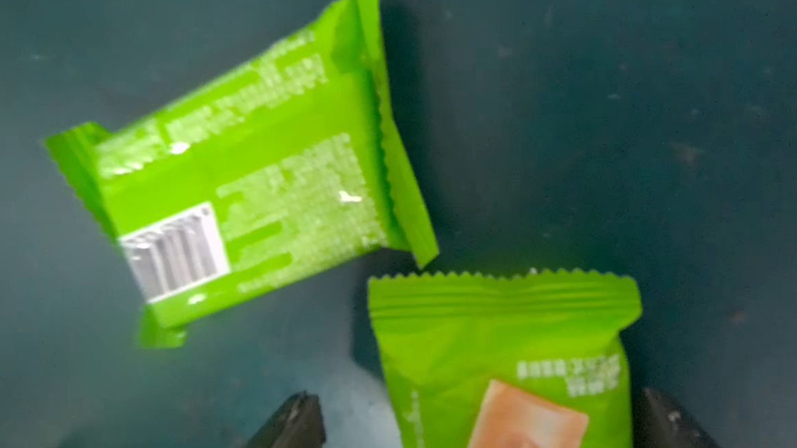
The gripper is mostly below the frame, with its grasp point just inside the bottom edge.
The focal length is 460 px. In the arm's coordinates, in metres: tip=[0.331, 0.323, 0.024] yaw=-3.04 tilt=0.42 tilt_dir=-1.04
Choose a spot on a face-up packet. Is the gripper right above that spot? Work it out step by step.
Face-up packet: pixel (508, 439)
Spot straight below the gripper: (468, 426)
Offset right in the picture: about 0.010 m
Offset up in the picture: about 0.007 m (as if seen from straight overhead; perspective puts the point's pixel below the landing spot)
Picture right, in the arm's axes = (cos(yaw), sin(yaw)) = (cos(-3.04), sin(-3.04)) = (-0.995, -0.101)
Picture up, in the arm's axes = (-sin(yaw), cos(yaw)) = (0.101, -0.995)
Move = offset right * picture right + offset up * picture up = 0.010 * (-0.995, -0.101) + 0.007 * (0.101, -0.995) = (-0.009, -0.008) m
Target = tip + move = (0.331, 0.323) + (-0.009, -0.008) = (0.322, 0.315) m
Length of the move = sqrt((-0.009)^2 + (-0.008)^2) = 0.012 m
Lined up (within 0.02 m)? 0.012 < 0.02, so yes
